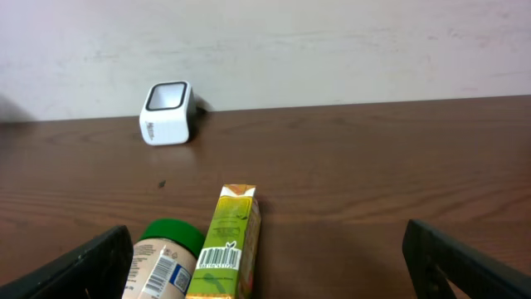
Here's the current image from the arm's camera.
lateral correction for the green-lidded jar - left
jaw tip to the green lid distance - 17 centimetres
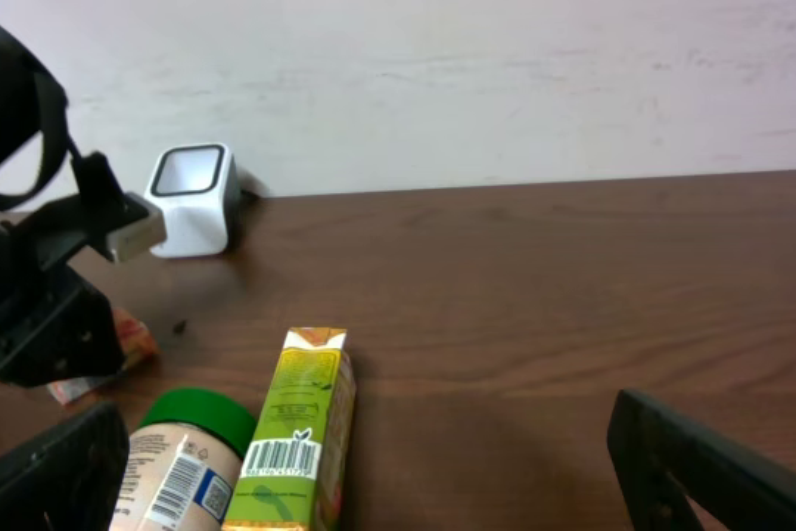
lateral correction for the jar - left
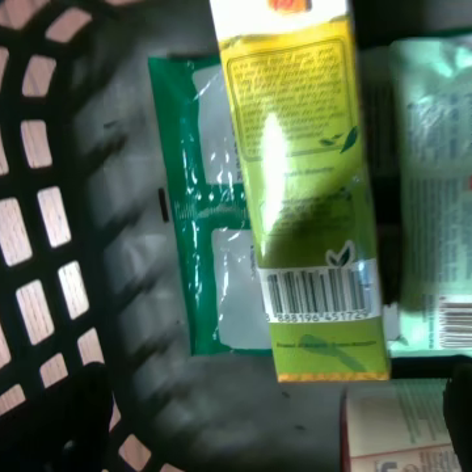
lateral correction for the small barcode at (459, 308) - right
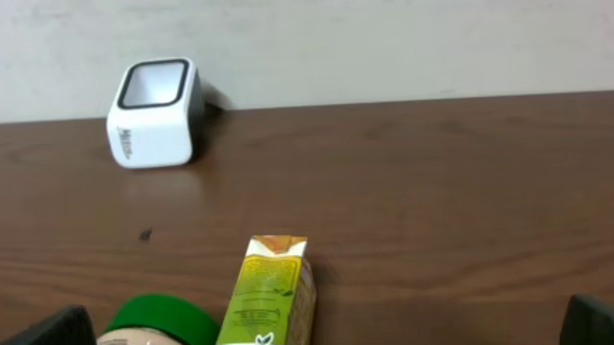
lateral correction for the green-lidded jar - left
